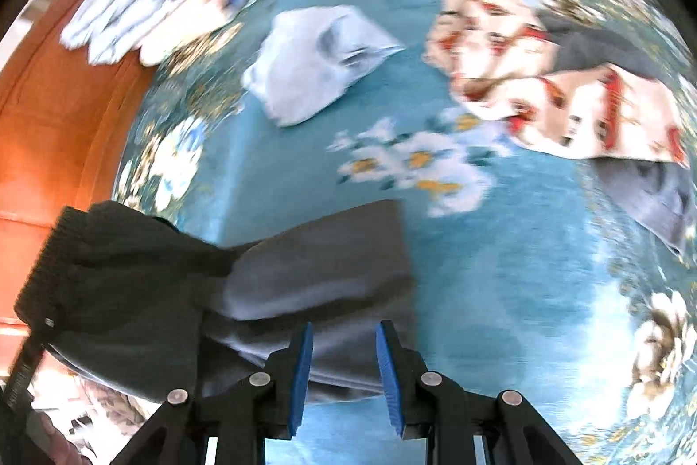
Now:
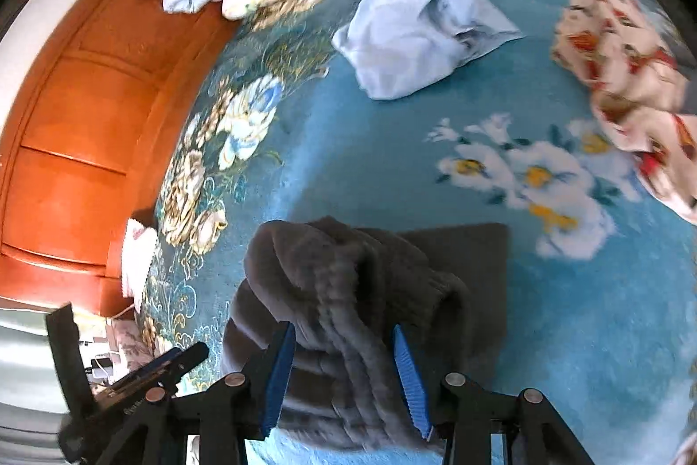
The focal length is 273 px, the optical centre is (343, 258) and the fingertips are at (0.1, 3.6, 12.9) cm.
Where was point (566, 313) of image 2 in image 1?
[468, 255]
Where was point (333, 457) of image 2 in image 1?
[315, 435]
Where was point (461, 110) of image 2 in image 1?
[353, 122]
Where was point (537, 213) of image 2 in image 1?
[423, 187]
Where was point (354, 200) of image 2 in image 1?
[276, 212]
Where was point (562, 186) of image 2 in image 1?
[442, 161]
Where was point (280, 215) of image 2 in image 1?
[219, 238]
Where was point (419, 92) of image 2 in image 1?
[318, 115]
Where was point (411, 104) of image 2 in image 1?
[312, 126]
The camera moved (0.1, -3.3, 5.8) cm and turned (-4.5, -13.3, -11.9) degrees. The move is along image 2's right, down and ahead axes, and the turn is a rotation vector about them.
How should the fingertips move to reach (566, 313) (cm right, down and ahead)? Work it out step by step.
Same point in image 1: (468, 255)
Lens distortion: too large to triangulate
Depth by eye ≈ 15.6 cm
Right of the camera ≈ 17.5 cm
Down from the camera ≈ 4.3 cm
Offset = (right, down, depth) - fingertips = (17.5, 4.3, 15.6) - (0.1, 3.6, 12.9) = (17.4, 0.7, 2.7) cm
If I closed now, would that point be between the fingertips? no
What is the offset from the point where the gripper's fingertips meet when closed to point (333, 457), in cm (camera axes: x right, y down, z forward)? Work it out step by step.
Same point in image 1: (315, 435)
Lens distortion: too large to triangulate
Depth by eye ≈ 24.3 cm
Right of the camera ≈ -1.0 cm
Down from the camera ≈ 22.0 cm
Offset = (right, down, depth) - fingertips = (-1.0, 22.0, 24.3) - (0.1, 3.6, 12.9) = (-1.1, 18.4, 11.4) cm
If I closed now, would that point be between the fingertips? no
